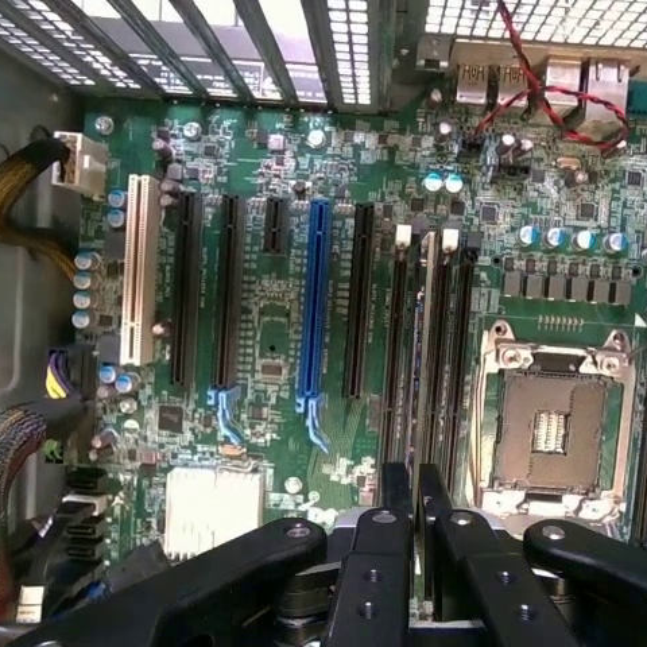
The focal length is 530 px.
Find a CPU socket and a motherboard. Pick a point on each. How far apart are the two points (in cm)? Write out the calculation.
CPU socket: at (550, 433), depth ~ 25.3 cm
Motherboard: at (276, 202), depth ~ 24.2 cm
Gap across the image ~ 16.8 cm
Depth gap = 25.3 - 24.2 = 1.1 cm
Distance = sqrt(gap across the image**2 + depth gap**2) = sqrt(16.8**2 + 1.1**2) = 16.8 cm
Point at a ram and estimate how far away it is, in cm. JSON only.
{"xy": [425, 349], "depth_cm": 24.9}
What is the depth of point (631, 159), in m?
0.25
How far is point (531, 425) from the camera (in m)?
0.25
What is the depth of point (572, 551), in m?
0.10
